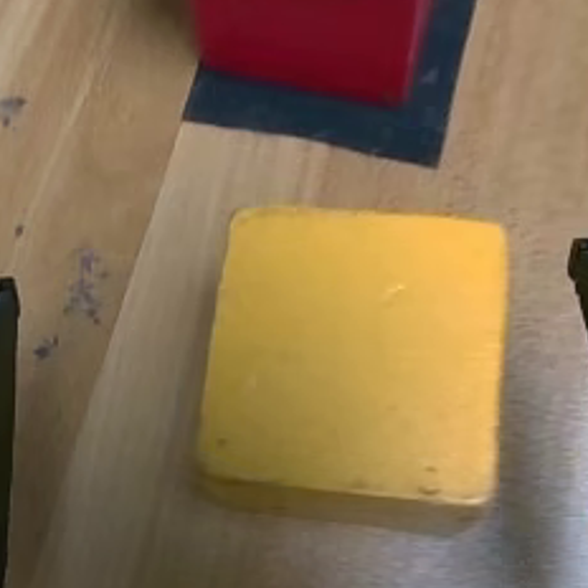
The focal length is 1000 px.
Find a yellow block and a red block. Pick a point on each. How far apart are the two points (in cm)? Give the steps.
Yellow block: pixel (353, 394), depth ≈ 13.0 cm
Red block: pixel (280, 26), depth ≈ 17.3 cm
Difference across the image ≈ 5.8 cm
Depth difference = 17.3 − 13.0 = 4.3 cm
Total distance = √(difference across the image² + depth difference²) = √(5.8² + 4.3²) = 7.2 cm
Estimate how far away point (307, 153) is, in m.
0.19
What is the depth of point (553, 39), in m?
0.19
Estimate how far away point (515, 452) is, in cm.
16.2
